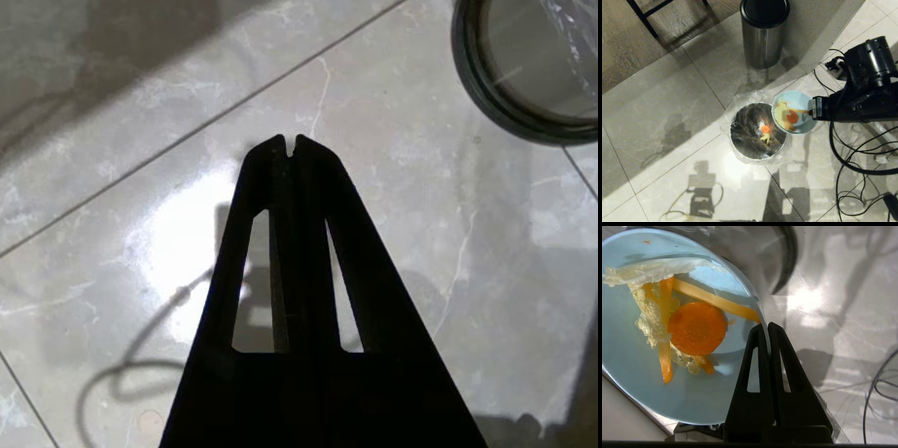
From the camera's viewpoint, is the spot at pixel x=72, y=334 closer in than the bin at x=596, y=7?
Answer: no
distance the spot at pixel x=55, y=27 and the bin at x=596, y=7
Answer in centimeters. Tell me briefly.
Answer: ~51.9 centimeters
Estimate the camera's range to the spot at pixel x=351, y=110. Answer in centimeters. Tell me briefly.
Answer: I'd say 68.8 centimeters.
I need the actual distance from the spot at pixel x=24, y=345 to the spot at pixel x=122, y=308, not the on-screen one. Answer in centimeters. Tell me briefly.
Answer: I'd say 11.1 centimeters.
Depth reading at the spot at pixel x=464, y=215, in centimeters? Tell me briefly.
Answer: Around 69.6 centimeters.
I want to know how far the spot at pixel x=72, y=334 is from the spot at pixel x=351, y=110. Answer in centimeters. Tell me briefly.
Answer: Straight line: 38.1 centimeters.
